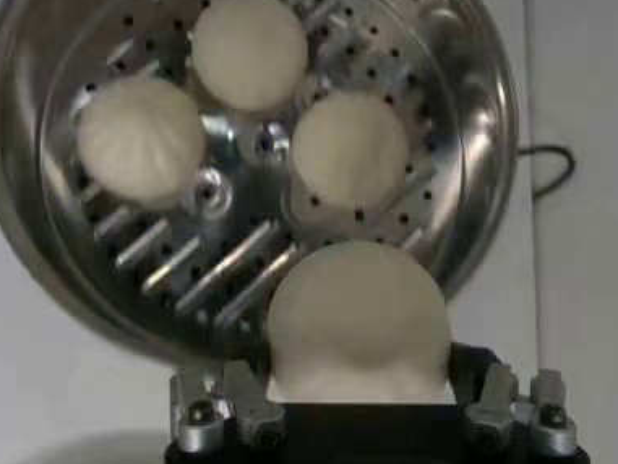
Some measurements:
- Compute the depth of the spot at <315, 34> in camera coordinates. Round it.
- Roughly 38 cm.
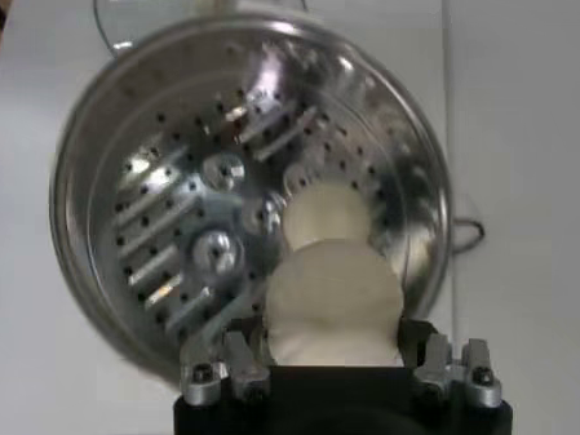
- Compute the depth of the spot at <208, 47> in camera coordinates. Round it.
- Roughly 37 cm.
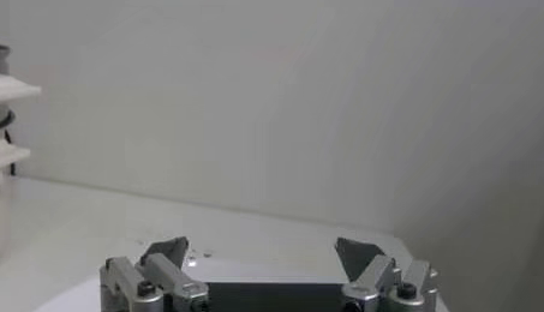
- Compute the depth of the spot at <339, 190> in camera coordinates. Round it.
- Roughly 63 cm.
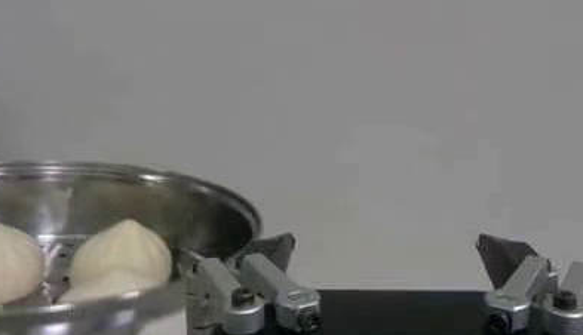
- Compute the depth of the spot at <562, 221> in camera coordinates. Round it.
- Roughly 44 cm.
